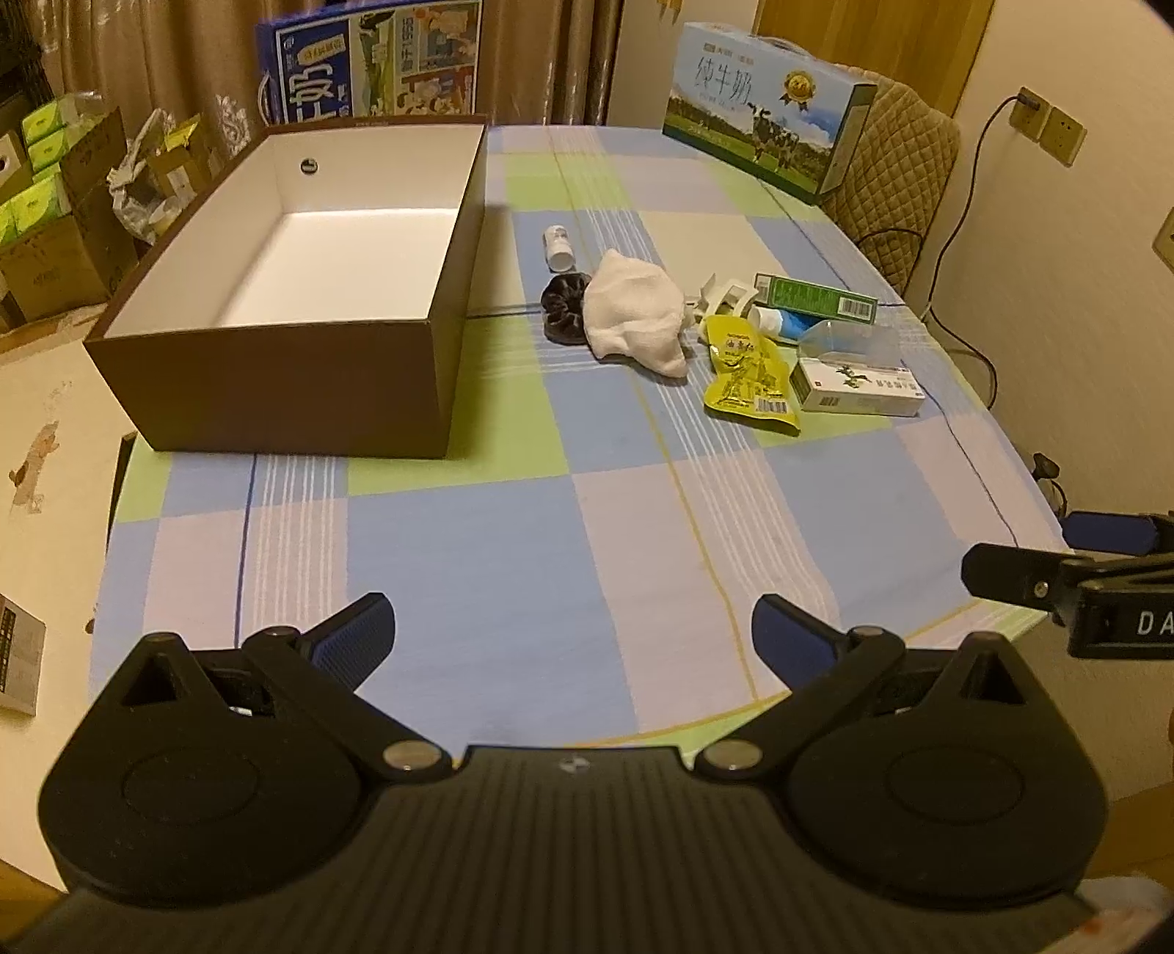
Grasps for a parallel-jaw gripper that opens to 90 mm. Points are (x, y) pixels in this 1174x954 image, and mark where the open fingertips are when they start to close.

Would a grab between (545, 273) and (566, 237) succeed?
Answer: Yes

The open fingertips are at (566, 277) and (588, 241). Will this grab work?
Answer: No

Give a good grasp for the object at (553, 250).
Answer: [[533, 255], [577, 253]]

